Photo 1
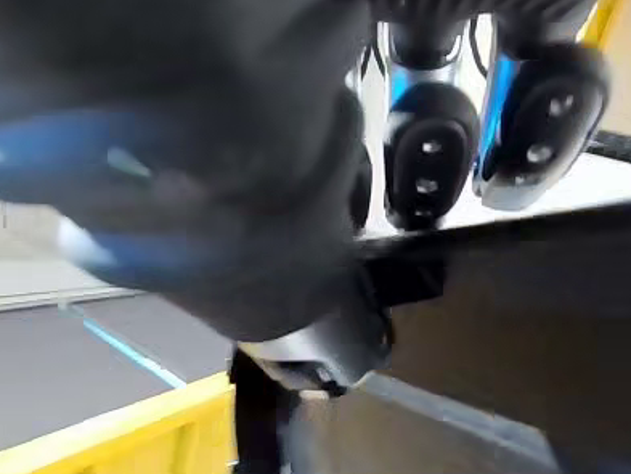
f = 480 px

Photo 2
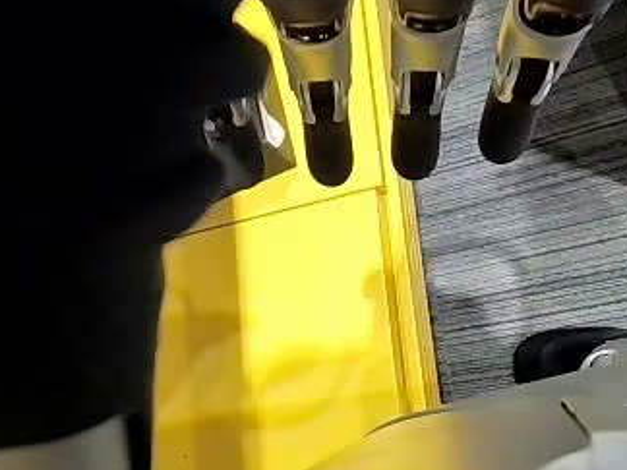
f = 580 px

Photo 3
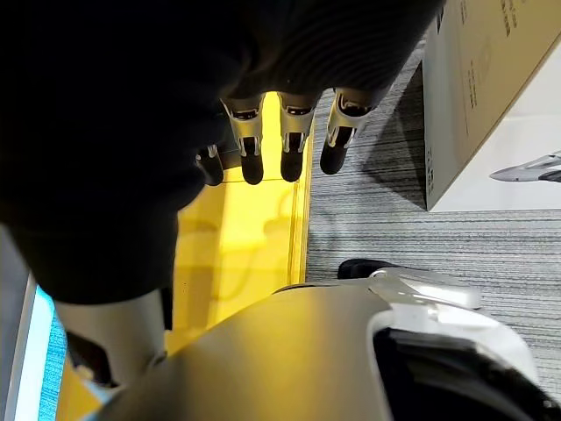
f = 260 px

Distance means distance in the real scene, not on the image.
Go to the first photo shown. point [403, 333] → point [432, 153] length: 0.05 meters
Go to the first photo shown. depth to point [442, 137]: 0.10 meters
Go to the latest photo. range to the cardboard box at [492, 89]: 0.24 meters
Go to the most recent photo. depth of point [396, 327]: 0.09 meters
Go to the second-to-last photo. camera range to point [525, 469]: 0.08 meters
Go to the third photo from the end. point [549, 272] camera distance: 0.09 meters
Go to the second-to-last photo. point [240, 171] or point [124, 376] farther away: point [240, 171]
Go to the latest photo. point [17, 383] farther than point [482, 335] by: 0.50 meters
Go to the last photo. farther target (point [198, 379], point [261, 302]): point [261, 302]
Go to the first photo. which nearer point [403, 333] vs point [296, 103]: point [296, 103]
